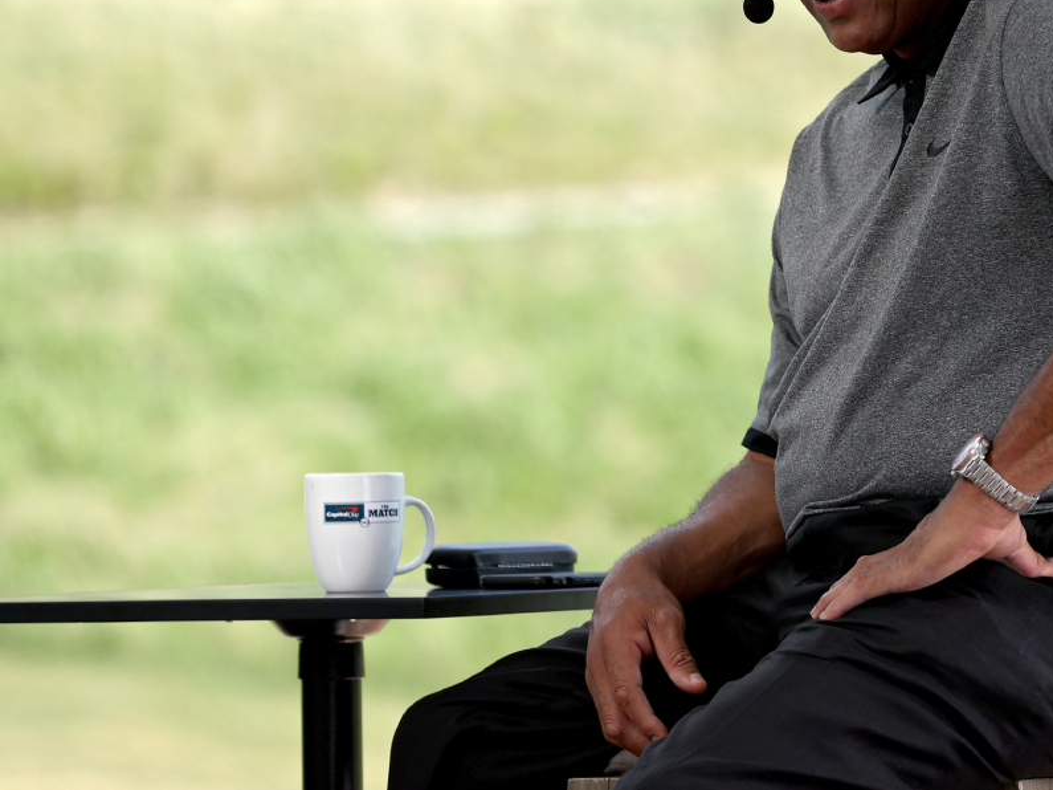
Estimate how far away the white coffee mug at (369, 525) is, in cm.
596.8
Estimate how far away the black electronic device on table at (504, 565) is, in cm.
600.9
